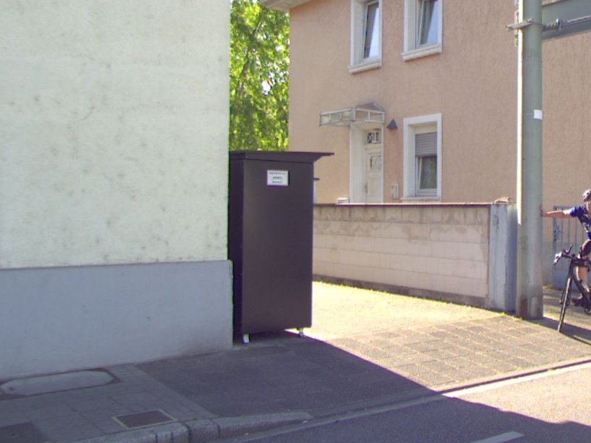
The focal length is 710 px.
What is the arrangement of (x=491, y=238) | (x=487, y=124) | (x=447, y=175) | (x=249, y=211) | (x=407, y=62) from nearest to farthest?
(x=249, y=211), (x=491, y=238), (x=487, y=124), (x=447, y=175), (x=407, y=62)

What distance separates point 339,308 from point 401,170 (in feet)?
25.2

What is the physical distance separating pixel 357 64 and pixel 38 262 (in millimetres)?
12931

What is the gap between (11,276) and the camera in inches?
251

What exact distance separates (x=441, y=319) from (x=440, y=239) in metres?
2.12

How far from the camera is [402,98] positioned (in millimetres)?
16824

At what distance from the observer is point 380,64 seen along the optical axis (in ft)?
57.5

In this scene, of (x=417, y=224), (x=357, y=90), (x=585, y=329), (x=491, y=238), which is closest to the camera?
(x=585, y=329)

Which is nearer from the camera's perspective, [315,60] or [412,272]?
[412,272]

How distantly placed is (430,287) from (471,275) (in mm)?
932

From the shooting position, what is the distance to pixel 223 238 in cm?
739

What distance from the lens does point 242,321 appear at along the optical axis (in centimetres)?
762

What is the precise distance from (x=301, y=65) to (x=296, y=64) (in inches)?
11.2

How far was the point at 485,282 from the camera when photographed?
992 centimetres

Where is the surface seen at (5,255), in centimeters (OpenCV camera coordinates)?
(-237, 27, 641)

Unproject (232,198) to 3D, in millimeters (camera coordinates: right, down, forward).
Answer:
(-652, -234, 7853)

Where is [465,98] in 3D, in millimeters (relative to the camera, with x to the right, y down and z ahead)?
(3654, -2561, 14970)

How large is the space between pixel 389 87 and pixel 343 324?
32.2 feet

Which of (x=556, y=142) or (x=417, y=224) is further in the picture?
(x=556, y=142)

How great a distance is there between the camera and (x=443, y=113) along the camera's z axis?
15546 millimetres

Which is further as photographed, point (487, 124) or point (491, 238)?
point (487, 124)

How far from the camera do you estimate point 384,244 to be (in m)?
11.9

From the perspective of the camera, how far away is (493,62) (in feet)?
46.8
